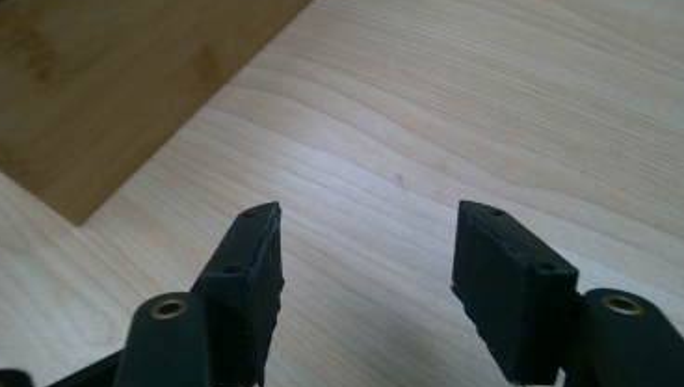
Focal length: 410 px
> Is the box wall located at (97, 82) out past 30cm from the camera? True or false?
False
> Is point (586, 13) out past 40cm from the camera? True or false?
False
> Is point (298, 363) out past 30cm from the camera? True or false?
False
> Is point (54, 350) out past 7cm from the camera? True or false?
True
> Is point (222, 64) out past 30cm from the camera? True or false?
False
